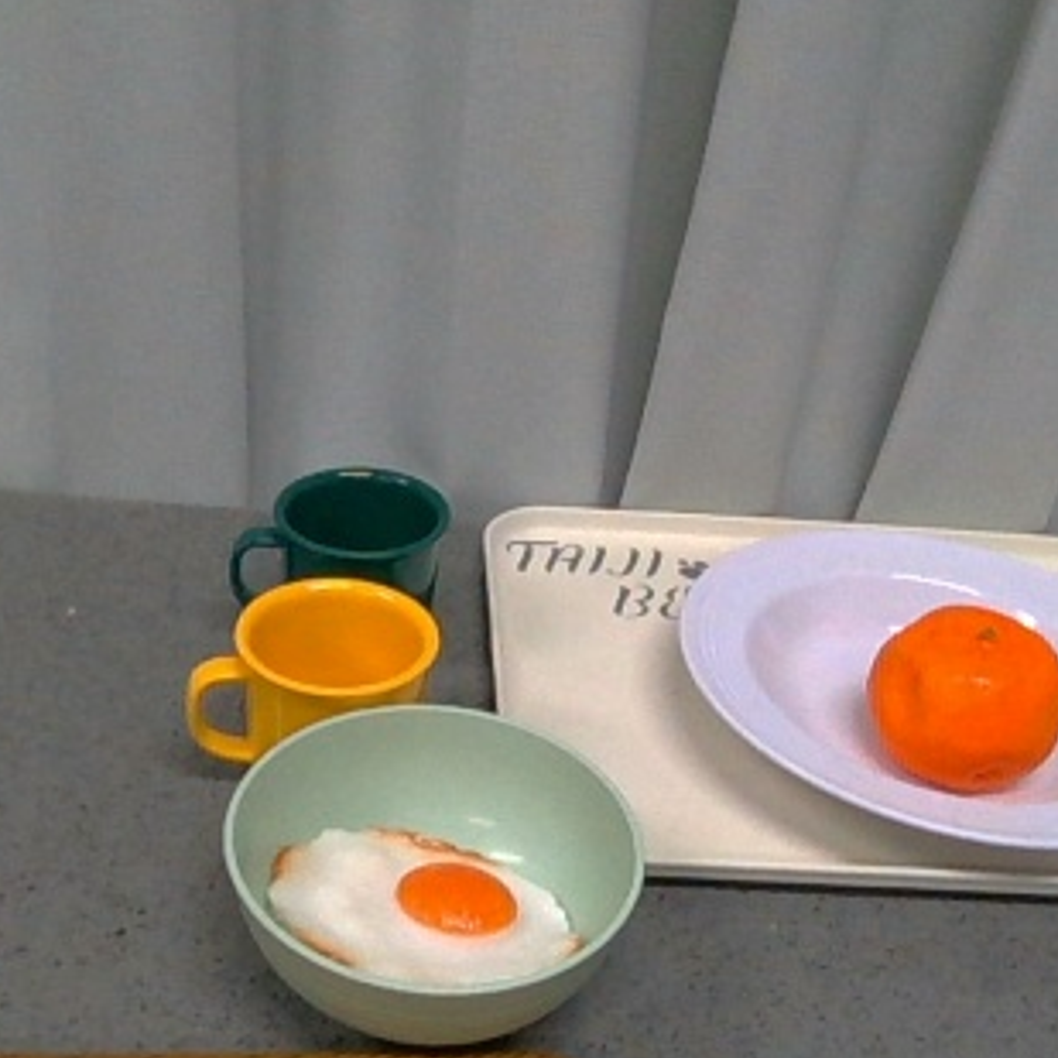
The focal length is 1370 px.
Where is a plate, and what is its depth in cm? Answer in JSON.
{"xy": [792, 614], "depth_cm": 64.1}
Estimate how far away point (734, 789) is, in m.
0.554
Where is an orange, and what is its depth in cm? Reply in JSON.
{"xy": [970, 689], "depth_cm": 52.5}
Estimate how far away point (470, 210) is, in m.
0.630
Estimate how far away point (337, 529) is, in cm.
62.4
